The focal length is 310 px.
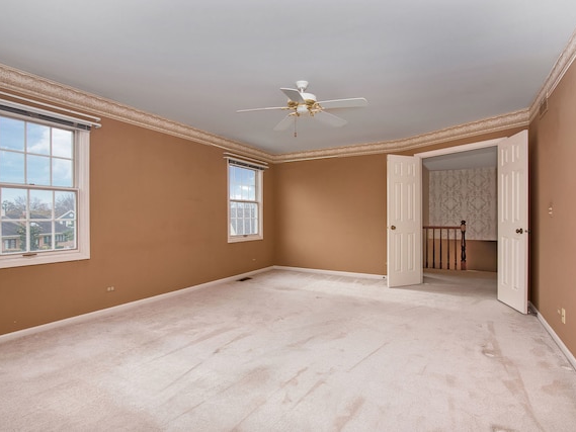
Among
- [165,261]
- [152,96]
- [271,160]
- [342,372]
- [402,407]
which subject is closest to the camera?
[402,407]

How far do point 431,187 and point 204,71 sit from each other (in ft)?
24.0

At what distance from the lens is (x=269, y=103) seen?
12.3 feet

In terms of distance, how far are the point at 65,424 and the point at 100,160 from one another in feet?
9.33

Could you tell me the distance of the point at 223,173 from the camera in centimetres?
556

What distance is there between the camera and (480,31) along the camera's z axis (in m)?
2.29

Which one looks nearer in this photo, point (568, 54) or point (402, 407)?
point (402, 407)

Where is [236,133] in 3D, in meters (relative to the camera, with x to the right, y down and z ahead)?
(-0.84, -1.36, 5.17)

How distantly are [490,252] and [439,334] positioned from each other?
242 inches

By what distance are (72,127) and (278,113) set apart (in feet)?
7.73

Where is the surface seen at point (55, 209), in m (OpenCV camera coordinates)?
(-2.49, -0.06, 3.45)

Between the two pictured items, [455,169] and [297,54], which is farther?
[455,169]

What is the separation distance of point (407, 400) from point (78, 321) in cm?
342

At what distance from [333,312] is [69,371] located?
2611 millimetres

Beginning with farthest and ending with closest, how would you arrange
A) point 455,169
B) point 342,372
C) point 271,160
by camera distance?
point 455,169
point 271,160
point 342,372

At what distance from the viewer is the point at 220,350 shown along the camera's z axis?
2.76m

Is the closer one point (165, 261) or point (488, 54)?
point (488, 54)

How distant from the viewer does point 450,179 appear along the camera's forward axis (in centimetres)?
824

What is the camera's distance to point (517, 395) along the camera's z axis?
1.99 meters

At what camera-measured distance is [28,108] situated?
3123mm

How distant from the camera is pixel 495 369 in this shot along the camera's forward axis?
7.63 ft

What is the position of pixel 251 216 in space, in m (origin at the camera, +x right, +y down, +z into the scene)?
(-0.73, 0.00, 6.41)

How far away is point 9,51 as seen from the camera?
2.71 meters
